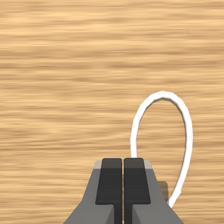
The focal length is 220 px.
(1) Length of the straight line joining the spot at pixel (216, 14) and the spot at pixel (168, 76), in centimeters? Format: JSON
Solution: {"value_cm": 4.8}
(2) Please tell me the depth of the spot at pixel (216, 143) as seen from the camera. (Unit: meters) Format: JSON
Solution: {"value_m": 0.161}
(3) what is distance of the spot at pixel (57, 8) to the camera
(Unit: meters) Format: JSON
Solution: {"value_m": 0.138}
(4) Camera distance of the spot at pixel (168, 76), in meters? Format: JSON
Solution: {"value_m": 0.147}
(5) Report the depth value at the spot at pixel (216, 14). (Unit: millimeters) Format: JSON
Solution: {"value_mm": 133}
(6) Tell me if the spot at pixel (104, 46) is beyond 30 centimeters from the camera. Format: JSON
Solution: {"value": false}
